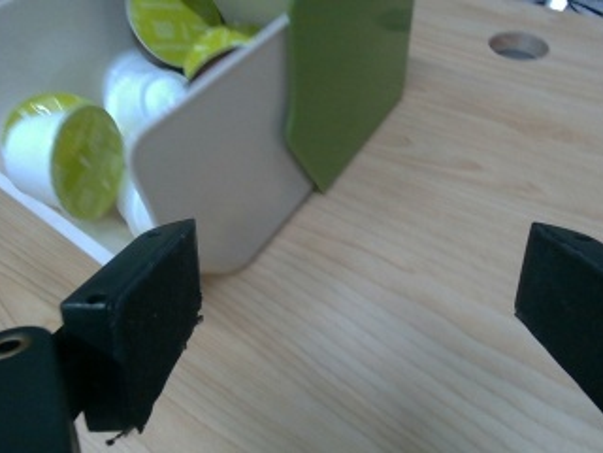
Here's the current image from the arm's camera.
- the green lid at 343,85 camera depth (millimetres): 222
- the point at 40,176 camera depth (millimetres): 170
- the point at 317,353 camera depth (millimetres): 195
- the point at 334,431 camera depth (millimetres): 174
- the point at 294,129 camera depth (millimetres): 198
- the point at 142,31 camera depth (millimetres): 222
